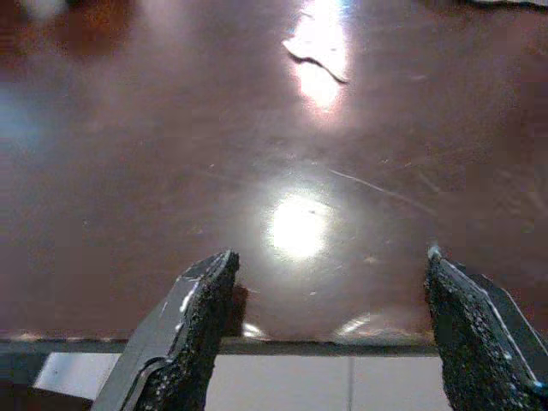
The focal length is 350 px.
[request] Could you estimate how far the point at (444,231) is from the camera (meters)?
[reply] 0.125
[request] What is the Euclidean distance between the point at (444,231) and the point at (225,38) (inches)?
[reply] 7.3
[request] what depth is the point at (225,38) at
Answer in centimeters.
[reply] 23.0
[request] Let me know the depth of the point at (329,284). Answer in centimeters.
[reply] 11.8
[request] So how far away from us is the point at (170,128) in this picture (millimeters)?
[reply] 176
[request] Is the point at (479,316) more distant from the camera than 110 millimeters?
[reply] No.
